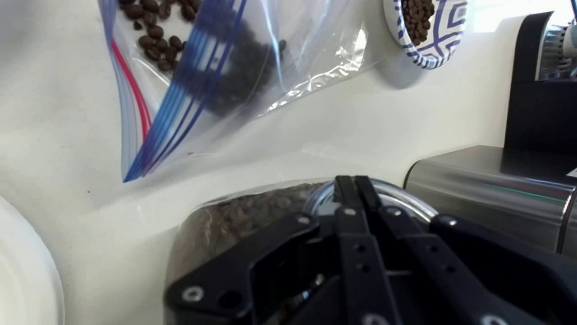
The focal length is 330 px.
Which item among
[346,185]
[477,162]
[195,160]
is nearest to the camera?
[346,185]

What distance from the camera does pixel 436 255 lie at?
0.094m

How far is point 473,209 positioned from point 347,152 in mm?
161

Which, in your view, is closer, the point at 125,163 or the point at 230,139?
the point at 125,163

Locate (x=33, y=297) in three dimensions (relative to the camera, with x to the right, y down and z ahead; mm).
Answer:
(-143, 74, 183)

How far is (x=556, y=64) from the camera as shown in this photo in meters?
0.631

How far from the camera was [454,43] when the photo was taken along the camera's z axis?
386 millimetres

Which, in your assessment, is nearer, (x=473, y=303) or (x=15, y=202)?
(x=473, y=303)

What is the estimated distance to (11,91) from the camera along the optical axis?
175 millimetres

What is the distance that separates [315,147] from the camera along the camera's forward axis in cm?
32.3

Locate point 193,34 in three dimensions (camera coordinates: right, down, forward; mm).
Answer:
(-43, -57, 146)

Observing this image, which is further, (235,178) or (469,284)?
(235,178)

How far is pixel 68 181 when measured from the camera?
0.651ft

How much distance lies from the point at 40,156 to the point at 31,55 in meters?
0.055

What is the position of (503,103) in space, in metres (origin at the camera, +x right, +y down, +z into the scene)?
(0.385, -0.109, 0.598)

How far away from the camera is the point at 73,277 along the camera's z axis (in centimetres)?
21.0

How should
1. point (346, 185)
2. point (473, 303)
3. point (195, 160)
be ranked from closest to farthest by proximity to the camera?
1. point (473, 303)
2. point (346, 185)
3. point (195, 160)

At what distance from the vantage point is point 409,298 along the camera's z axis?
3.40 inches

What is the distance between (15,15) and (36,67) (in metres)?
0.026

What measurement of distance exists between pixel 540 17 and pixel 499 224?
0.447 meters

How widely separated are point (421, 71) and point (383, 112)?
0.084 meters

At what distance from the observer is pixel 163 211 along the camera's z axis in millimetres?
239

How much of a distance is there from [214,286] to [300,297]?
0.041 meters
